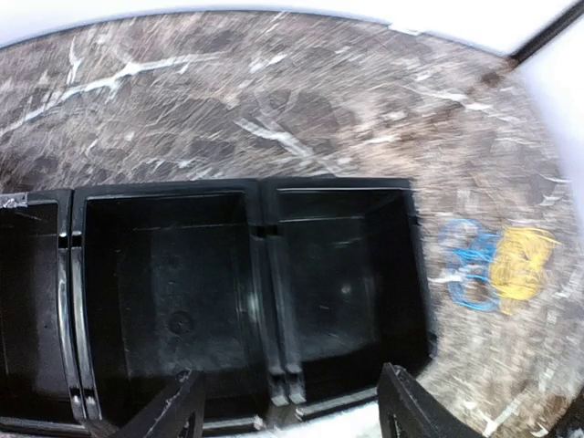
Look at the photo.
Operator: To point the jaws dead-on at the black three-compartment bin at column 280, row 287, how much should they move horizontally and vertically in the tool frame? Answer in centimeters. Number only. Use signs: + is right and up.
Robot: -0.5, -2.3
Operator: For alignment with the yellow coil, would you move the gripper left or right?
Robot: right
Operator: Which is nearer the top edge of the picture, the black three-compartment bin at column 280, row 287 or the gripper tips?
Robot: the black three-compartment bin at column 280, row 287
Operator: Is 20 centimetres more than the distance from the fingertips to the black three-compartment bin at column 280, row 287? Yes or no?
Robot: yes
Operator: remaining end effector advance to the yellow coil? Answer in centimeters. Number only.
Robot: 25.8
